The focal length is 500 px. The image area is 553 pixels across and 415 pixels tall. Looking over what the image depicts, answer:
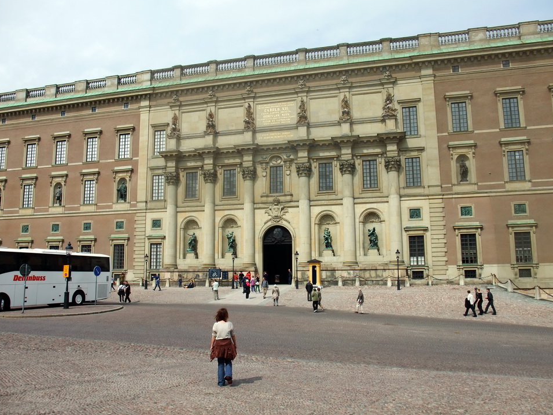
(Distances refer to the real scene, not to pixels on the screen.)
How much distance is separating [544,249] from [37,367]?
128 feet

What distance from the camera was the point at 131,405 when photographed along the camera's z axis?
8.42m

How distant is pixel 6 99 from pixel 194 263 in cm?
3122

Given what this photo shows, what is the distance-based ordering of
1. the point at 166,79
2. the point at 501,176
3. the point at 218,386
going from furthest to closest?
the point at 166,79 → the point at 501,176 → the point at 218,386

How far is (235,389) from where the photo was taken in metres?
9.63

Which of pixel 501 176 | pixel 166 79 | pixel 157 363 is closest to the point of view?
pixel 157 363

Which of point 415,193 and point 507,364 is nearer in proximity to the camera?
point 507,364

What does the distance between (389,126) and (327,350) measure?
33.6 m

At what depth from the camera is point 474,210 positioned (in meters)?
42.4

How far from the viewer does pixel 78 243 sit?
5163cm

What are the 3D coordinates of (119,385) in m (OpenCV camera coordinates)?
(-3.09, 3.50, 9.94)

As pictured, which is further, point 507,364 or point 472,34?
point 472,34

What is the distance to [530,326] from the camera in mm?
21527

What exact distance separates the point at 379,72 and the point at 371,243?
15.8 metres

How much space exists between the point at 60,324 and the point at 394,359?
13.9 m

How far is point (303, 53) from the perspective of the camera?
48772 millimetres

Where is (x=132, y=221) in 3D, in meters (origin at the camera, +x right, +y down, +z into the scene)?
(-14.52, 1.39, 50.65)

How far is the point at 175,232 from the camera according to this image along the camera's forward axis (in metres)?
49.2

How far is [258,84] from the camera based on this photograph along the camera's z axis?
4902cm

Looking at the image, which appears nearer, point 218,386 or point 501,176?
point 218,386

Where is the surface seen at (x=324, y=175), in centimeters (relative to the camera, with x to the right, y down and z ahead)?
(443, -301, 4665)

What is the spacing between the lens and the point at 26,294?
27.9 metres

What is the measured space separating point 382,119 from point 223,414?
40.6 m
